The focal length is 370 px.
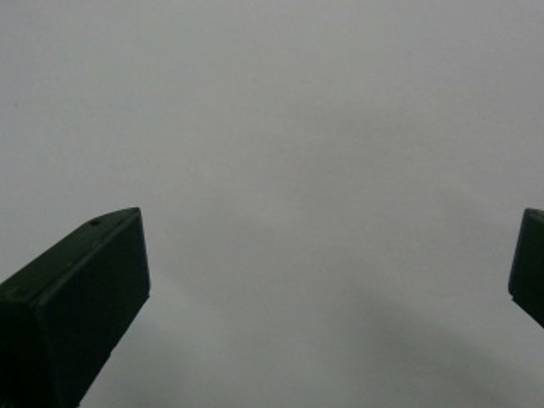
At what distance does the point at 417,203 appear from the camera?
158mm

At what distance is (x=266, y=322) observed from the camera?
5.77 inches

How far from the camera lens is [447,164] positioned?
0.540ft

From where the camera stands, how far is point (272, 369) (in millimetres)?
138

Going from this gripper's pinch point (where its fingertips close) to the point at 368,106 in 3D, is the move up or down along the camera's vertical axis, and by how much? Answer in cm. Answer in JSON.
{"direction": "up", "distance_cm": 5.6}

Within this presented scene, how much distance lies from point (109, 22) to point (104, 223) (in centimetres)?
22.3

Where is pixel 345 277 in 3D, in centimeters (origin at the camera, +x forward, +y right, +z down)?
(14.9, 3.0, 3.0)

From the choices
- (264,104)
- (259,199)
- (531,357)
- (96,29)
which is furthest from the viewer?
(96,29)

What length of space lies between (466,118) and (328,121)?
67 mm

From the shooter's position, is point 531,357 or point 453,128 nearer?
point 531,357

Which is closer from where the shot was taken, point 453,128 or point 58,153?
point 453,128

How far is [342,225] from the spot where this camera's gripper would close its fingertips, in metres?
0.050

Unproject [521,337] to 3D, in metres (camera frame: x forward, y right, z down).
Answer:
(0.129, 0.091, 0.049)

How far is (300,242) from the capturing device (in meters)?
0.159

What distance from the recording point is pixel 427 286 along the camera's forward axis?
0.142 metres

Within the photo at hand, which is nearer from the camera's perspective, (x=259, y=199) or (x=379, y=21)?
(x=259, y=199)

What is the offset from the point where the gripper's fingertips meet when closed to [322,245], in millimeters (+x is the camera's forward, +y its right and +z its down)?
(45, 7, 11)

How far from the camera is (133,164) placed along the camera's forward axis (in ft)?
0.633

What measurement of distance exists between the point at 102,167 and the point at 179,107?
51mm

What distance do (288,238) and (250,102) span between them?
8.2 centimetres

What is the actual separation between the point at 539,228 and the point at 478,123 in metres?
0.111

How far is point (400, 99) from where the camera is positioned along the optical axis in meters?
0.185

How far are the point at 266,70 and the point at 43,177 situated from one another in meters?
0.132

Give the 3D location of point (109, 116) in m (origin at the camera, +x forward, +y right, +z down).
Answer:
(0.211, -0.091, -0.049)

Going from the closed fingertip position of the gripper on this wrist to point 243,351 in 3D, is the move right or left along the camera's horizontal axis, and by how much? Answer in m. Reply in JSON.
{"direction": "left", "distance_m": 0.026}

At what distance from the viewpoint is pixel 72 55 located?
0.242 meters

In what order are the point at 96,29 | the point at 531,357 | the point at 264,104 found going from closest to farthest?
the point at 531,357 < the point at 264,104 < the point at 96,29
